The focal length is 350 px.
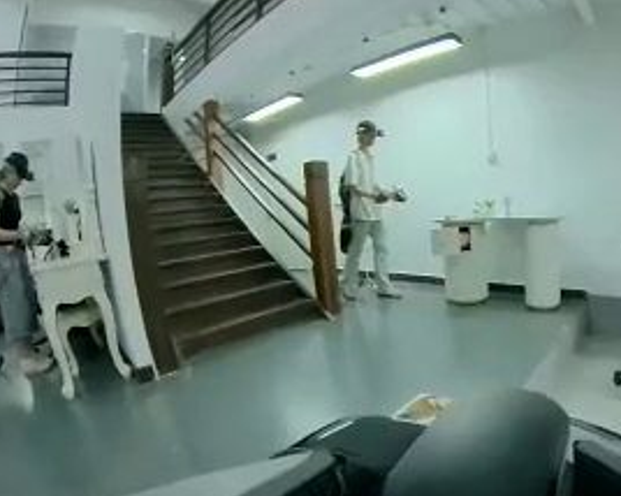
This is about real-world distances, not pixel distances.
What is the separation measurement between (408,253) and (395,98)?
1.74 meters

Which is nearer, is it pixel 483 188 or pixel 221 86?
pixel 483 188

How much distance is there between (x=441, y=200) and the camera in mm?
3383

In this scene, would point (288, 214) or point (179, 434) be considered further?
point (288, 214)

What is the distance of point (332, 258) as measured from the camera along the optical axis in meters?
3.02

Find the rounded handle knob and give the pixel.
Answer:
[478,476]

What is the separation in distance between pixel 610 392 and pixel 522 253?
1.52 m

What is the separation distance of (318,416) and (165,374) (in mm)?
1193

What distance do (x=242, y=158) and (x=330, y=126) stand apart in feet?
3.89

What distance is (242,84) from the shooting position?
462.2cm

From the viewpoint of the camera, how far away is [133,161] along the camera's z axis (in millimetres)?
2150

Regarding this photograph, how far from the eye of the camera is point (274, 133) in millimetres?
5477

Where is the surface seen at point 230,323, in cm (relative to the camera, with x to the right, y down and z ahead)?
(-60.3, 54.2, 267.6)

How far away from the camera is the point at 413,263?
12.297 feet

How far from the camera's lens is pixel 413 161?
3.59 m

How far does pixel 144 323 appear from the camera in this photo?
7.212ft

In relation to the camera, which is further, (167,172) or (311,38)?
(167,172)

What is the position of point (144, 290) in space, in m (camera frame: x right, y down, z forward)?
(-1.012, 0.240, 2.196)
